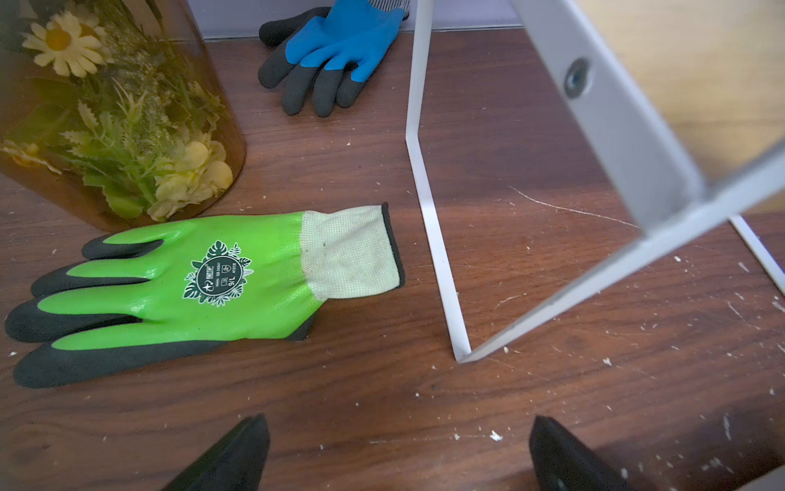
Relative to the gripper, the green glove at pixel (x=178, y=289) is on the left.
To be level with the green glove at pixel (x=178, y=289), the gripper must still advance 4 inches.
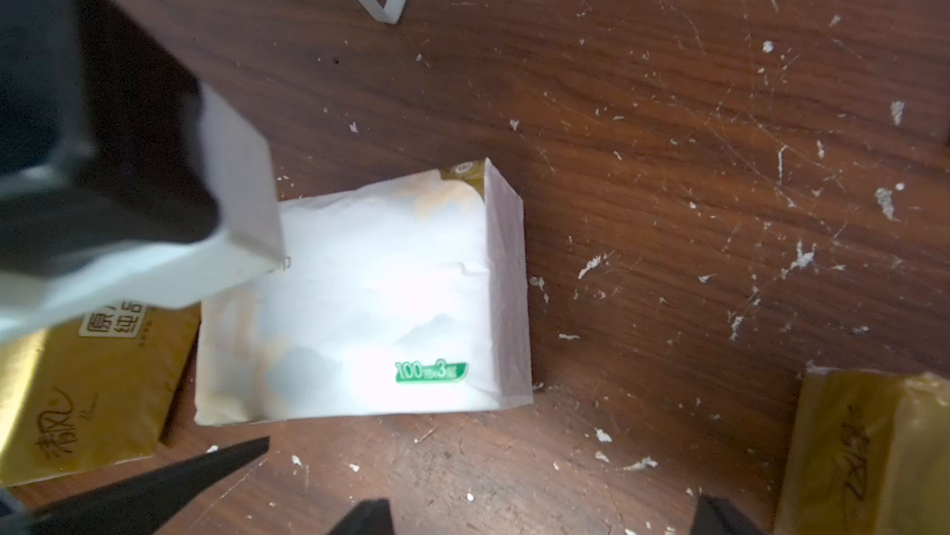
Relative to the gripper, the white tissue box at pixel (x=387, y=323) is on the left.
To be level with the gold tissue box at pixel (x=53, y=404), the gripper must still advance 3 inches.
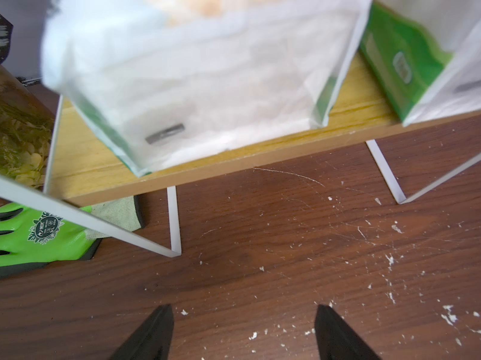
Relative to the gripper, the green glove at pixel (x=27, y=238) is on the left.
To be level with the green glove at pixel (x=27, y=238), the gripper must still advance 5 inches.
